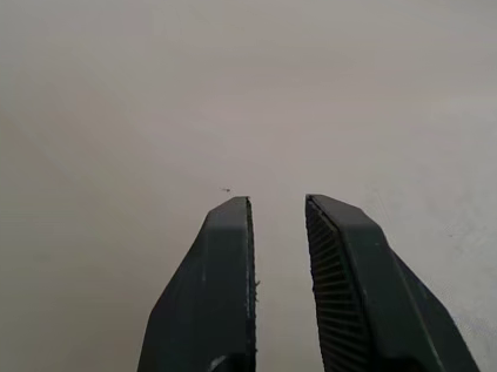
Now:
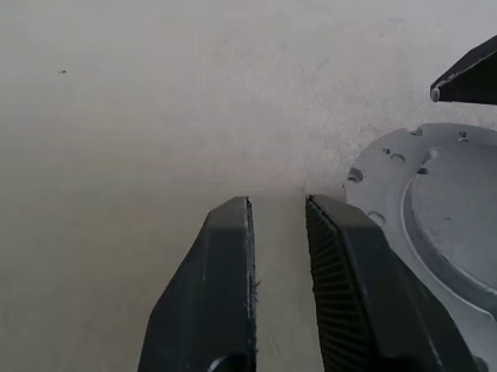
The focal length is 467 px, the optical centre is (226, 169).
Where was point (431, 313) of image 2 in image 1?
on the gripper
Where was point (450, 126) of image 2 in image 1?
out of view
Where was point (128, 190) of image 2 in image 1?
hidden
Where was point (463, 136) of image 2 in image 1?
out of view
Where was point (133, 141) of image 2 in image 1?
hidden
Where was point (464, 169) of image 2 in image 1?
out of view
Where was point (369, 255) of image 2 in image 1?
on the gripper
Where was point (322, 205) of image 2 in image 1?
on the gripper
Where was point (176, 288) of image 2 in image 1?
on the gripper
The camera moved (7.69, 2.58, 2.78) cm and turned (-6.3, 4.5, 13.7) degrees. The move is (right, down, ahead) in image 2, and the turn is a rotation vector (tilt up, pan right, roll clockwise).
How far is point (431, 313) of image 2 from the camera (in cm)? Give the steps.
Same point in image 1: it moves with the camera, so can't triangulate
Estimated depth ≈ 6.2 cm
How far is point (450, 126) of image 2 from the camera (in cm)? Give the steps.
Same point in image 1: out of view, so can't triangulate
Estimated depth ≈ 15.4 cm
